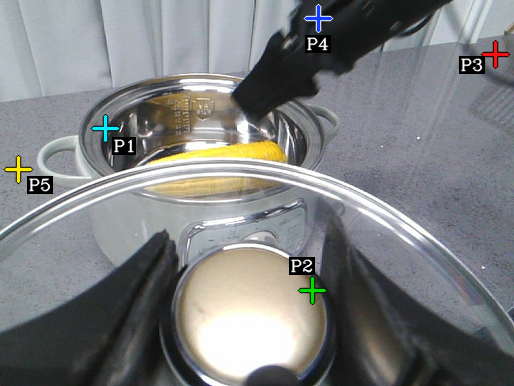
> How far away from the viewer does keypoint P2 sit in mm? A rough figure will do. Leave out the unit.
101
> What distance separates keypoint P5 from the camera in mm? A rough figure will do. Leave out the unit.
522
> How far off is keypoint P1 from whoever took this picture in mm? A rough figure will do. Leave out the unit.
387
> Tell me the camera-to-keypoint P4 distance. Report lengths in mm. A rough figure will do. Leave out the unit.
277
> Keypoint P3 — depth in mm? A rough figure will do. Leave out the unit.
1061
